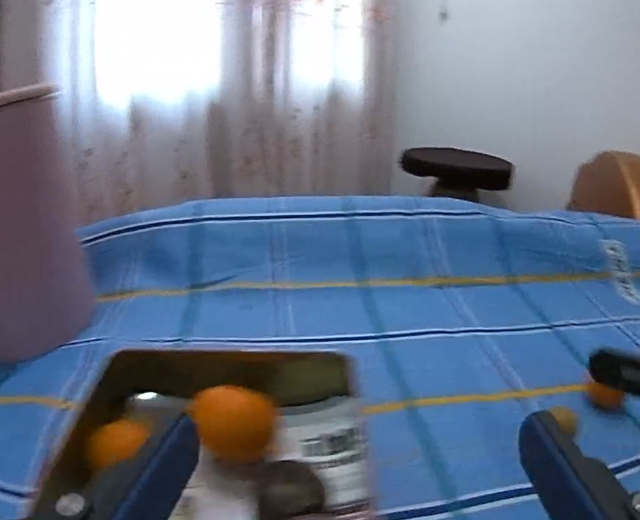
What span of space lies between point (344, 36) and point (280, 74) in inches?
25.19

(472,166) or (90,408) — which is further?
(472,166)

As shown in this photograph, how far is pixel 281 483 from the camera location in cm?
17.0

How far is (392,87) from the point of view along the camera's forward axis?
2.389 m

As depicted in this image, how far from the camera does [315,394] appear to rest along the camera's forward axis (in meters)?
0.244

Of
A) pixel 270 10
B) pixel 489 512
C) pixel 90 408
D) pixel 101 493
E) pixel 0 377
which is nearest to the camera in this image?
pixel 101 493

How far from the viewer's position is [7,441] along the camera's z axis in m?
0.201

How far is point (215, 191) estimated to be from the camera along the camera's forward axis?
4.676ft

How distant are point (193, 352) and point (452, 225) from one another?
29.7 centimetres

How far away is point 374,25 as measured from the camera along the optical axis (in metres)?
2.062

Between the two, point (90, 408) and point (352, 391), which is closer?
point (90, 408)

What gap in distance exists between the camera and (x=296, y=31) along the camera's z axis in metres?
1.548

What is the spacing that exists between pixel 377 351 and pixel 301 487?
0.490ft

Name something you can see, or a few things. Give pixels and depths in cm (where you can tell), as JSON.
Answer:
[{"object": "sheer patterned curtain", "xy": [301, 105], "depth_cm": 171.0}, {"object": "bright window", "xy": [232, 1]}, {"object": "dark round stool", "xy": [457, 170], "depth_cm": 198.2}]

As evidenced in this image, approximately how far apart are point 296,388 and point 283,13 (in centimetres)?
156.6

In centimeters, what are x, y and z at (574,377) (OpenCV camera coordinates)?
(19.0, 8.6, 26.5)

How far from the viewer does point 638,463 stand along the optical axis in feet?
0.601

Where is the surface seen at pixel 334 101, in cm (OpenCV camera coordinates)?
(6.2, -79.3, 200.2)
